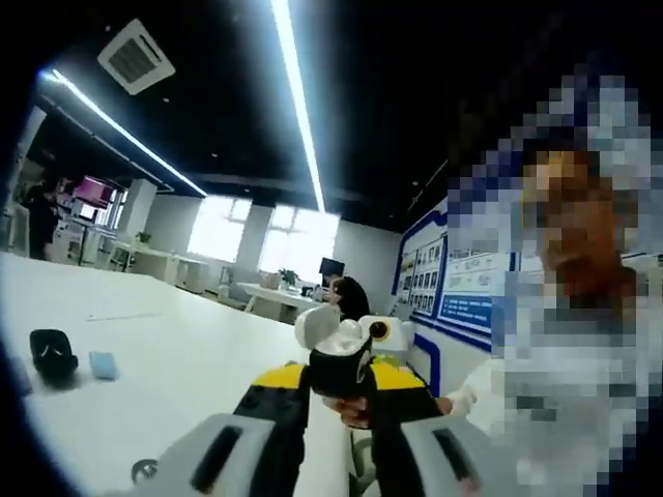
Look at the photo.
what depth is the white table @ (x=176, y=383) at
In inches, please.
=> The depth is 9.4 in.
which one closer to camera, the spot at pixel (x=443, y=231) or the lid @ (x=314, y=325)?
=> It looks like the lid @ (x=314, y=325) is nearer.
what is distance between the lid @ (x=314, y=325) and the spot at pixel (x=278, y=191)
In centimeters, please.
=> About 477.2 cm, straight-line.
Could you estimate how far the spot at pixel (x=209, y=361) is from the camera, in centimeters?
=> 36.4 cm or so.
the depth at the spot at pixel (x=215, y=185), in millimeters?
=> Somewhere near 4464 mm.
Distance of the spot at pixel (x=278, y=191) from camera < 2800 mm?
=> no
